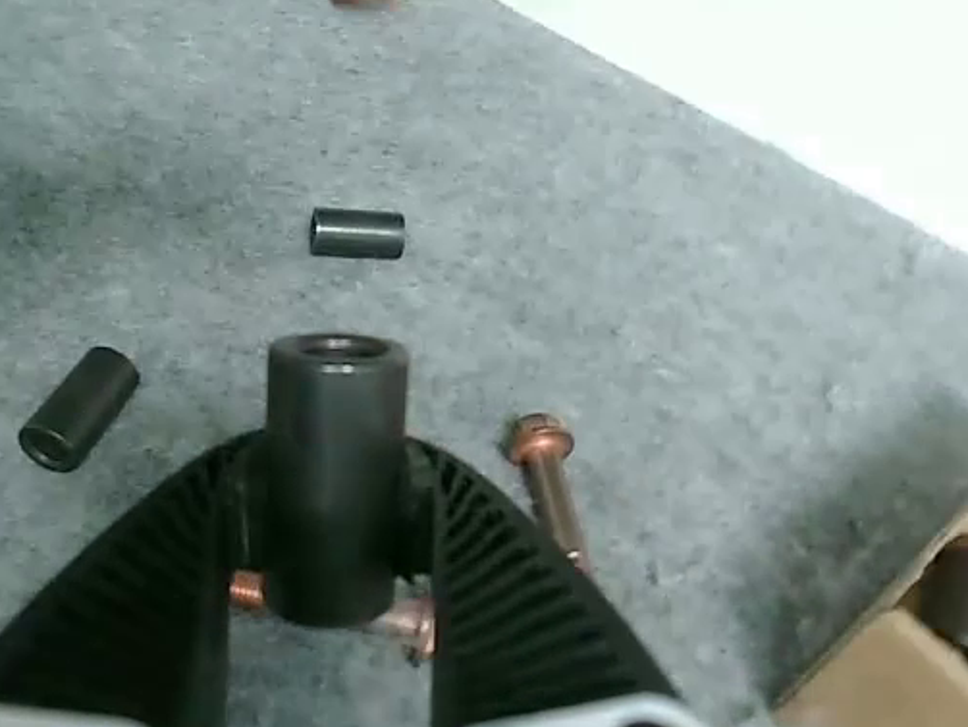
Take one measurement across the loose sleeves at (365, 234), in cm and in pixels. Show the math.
Physical span ≈ 3.6 cm
Endpoints: (309, 230), (405, 237)
Span in the image = √((405 - 309)² + (237 - 230)²) = 96 px
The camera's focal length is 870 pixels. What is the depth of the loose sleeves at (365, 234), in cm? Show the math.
Distance from the camera = focal length × physical span / span in the image = 870 × 3.6 / 96 = 32.6 cm
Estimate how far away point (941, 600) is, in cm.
23.7
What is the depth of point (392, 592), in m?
0.121
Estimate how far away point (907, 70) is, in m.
0.409
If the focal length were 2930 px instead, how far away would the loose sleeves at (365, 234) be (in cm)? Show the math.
Distance from the camera = focal length × physical span / span in the image = 2930 × 3.6 / 96 = 109.9 cm
